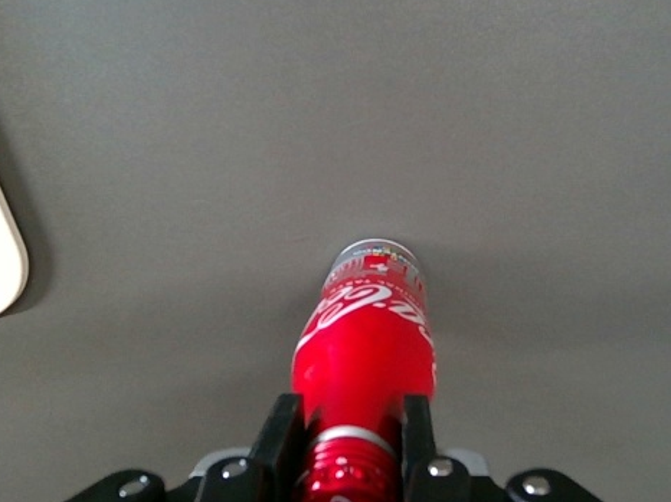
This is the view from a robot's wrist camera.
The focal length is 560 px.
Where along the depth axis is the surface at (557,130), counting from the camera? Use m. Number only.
0.275
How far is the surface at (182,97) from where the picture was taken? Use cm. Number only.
29.1
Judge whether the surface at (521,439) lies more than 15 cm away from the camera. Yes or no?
Yes
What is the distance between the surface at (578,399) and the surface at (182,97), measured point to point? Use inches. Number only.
10.7
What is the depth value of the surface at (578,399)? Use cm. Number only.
30.7
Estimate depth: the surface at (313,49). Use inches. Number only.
11.0
